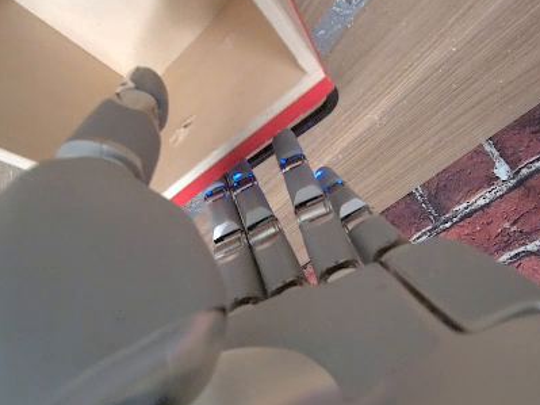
The surface at (x=311, y=323) lies at roughly 6.3 cm from the camera.
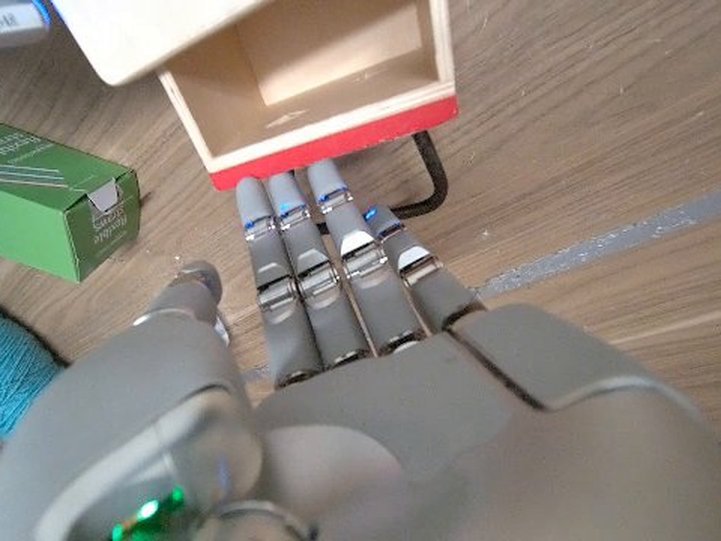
The surface at (x=117, y=301) lies at roughly 34.9 cm from the camera.
